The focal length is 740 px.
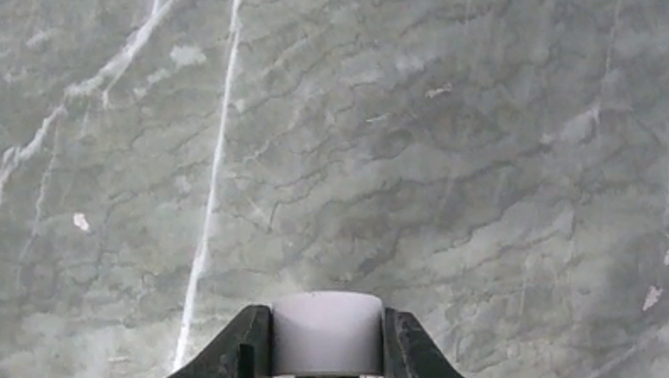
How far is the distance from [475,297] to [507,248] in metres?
0.017

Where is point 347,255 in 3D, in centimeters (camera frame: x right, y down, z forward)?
(0.4, 1.9, 20.4)

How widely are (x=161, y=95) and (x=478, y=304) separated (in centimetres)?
10.5

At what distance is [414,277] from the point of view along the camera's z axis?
0.205m

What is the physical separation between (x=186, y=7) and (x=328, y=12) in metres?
0.037

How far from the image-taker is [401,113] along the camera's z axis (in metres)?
0.198

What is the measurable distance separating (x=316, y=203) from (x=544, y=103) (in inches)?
2.65

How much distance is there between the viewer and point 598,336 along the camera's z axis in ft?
0.674

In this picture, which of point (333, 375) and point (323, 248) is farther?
point (323, 248)

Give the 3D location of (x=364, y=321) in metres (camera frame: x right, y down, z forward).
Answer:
(0.006, 0.025, 0.136)

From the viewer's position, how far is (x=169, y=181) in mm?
202

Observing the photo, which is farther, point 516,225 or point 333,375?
point 516,225

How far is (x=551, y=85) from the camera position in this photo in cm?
19.6

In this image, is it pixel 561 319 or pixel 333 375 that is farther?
pixel 561 319

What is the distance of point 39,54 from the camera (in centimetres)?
19.9

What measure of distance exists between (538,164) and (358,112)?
51 mm

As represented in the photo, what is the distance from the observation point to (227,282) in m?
0.206

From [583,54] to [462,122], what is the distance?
0.037 meters

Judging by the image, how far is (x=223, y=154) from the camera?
0.201m

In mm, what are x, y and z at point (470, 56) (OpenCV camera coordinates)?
(36, -35, 196)

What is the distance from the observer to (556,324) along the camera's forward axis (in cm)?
20.5
